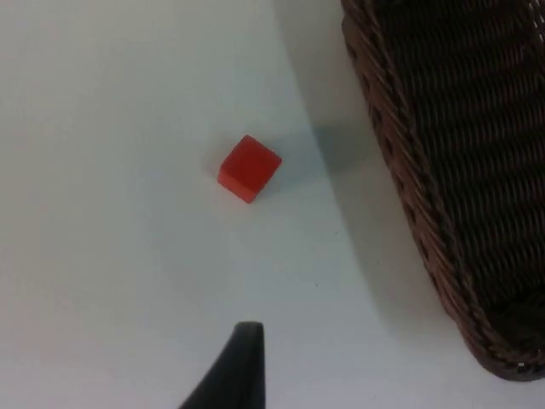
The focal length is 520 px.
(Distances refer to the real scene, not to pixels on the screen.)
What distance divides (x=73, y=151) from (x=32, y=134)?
0.027 metres

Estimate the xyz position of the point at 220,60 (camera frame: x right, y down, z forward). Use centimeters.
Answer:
(-3.9, -10.8, 37.0)

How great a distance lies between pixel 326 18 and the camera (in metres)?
0.394

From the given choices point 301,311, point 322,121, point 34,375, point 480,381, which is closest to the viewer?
point 480,381

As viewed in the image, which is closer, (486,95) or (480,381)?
(480,381)

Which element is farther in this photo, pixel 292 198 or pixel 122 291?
pixel 292 198

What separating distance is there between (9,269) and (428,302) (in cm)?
26.5

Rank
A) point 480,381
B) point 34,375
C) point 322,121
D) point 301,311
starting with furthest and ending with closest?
point 322,121
point 301,311
point 34,375
point 480,381

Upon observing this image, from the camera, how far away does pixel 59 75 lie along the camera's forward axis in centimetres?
34.6

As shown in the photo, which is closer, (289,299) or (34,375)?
(34,375)

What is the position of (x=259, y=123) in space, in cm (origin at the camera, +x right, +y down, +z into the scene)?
(-1.1, -6.3, 36.3)

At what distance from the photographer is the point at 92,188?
0.331 meters

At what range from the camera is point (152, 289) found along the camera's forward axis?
323 millimetres

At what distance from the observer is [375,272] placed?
353mm

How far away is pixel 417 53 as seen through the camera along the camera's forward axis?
39.0 centimetres

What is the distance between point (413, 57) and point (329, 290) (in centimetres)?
18.4

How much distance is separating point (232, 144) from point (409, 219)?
132 mm

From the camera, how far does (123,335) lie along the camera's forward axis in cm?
31.4

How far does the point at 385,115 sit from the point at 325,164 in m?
0.058

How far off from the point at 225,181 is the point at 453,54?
0.659 feet

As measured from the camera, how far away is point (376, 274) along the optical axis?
0.353 m

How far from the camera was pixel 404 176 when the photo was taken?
32.9 cm

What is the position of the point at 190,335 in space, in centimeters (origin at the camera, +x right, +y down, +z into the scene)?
(-5.2, 7.5, 32.1)
